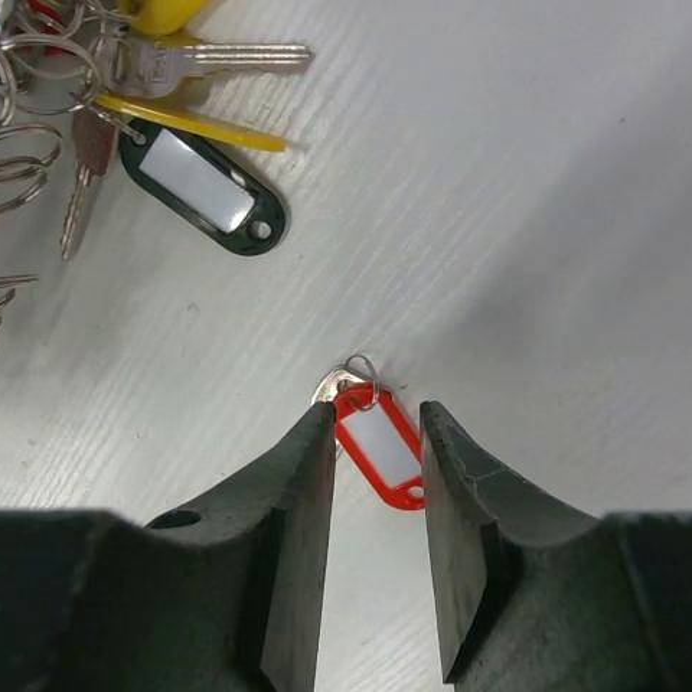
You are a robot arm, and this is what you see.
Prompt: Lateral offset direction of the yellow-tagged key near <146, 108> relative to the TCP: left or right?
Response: Left.

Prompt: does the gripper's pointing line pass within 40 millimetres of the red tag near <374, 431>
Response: Yes.

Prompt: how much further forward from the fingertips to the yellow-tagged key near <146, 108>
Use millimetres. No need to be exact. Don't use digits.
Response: Fifty millimetres.

